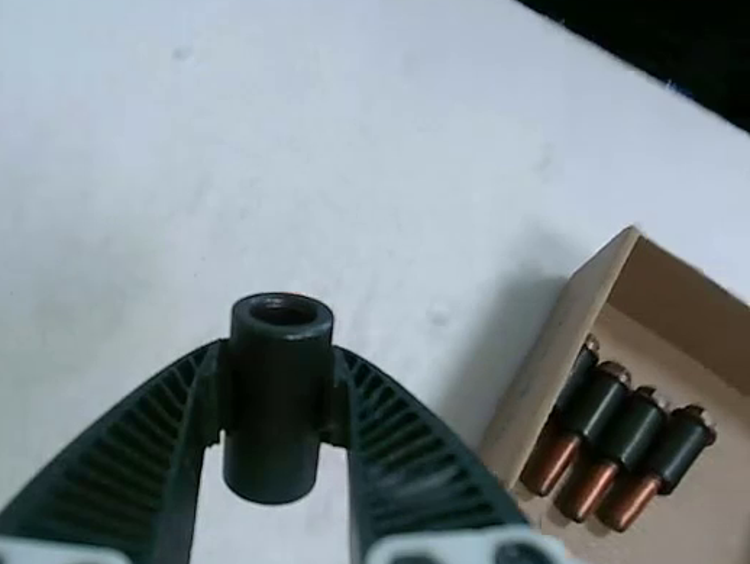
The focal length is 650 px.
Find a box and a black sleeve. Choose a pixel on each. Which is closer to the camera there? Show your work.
Box: pixel (548, 360), depth ≈ 28.7 cm
Black sleeve: pixel (280, 409), depth ≈ 12.6 cm
Compare the depths: 12.6 < 28.7
Closer: black sleeve
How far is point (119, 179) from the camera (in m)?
0.33
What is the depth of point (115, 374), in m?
0.28
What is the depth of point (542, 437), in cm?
29.8
